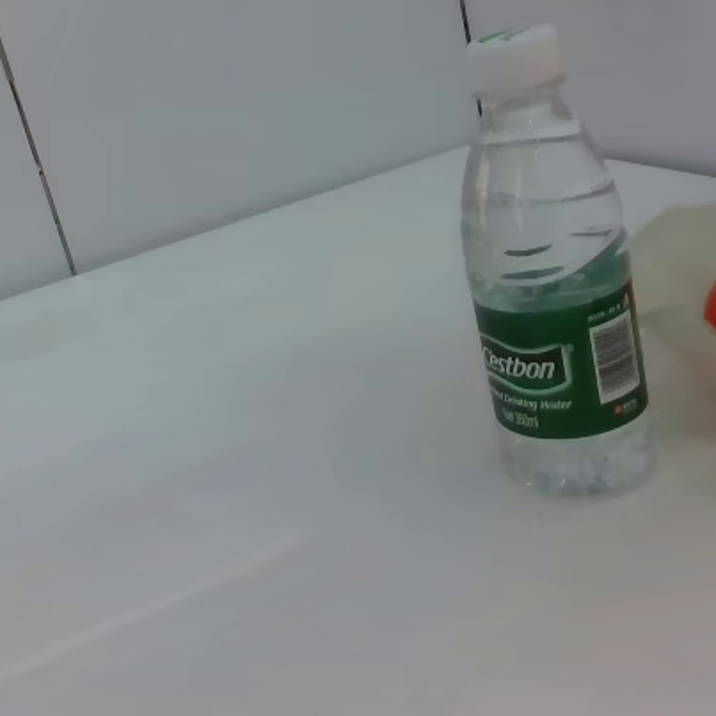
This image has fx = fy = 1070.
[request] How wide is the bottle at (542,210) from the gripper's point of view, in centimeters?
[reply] 5.7 centimeters.
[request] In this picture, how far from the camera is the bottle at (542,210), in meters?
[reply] 0.383 meters.
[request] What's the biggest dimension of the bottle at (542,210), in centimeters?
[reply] 17.6 centimeters.
